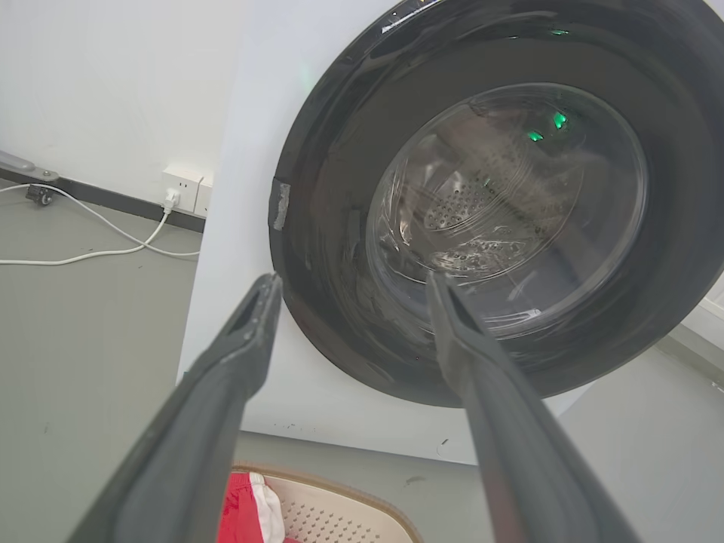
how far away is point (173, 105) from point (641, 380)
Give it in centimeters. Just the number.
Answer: 169.1
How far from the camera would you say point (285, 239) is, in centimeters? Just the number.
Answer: 36.4
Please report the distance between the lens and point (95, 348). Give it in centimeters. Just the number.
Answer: 67.9
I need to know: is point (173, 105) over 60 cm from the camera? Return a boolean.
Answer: True
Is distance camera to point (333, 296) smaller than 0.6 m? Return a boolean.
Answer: True
